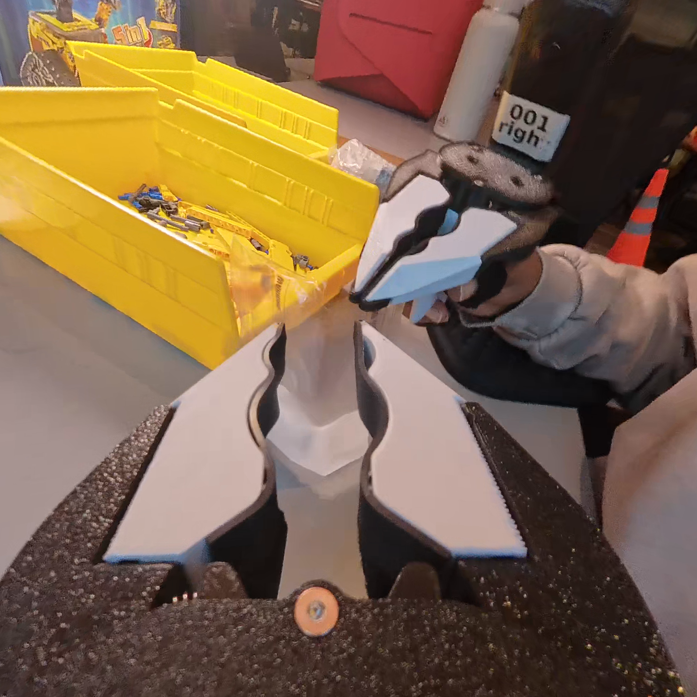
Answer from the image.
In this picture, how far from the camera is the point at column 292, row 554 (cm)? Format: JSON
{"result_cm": 19.9}
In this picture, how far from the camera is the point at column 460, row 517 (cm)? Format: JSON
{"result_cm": 6.9}
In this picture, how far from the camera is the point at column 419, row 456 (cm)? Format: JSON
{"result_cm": 8.1}
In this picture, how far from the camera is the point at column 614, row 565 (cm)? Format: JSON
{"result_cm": 6.2}
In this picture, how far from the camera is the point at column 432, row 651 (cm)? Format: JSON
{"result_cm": 4.7}
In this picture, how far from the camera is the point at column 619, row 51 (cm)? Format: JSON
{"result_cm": 108.5}
